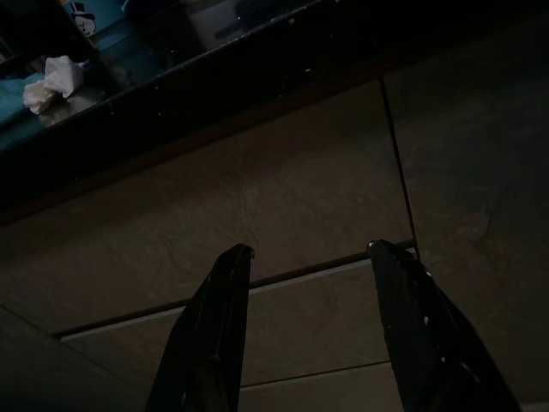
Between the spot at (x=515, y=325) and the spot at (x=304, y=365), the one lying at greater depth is the spot at (x=304, y=365).
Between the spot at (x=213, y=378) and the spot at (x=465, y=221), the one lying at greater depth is the spot at (x=465, y=221).
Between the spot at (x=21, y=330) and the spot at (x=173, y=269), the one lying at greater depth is the spot at (x=21, y=330).
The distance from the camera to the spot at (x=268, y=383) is 56.0cm.
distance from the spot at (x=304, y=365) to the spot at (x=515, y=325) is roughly 29.0cm
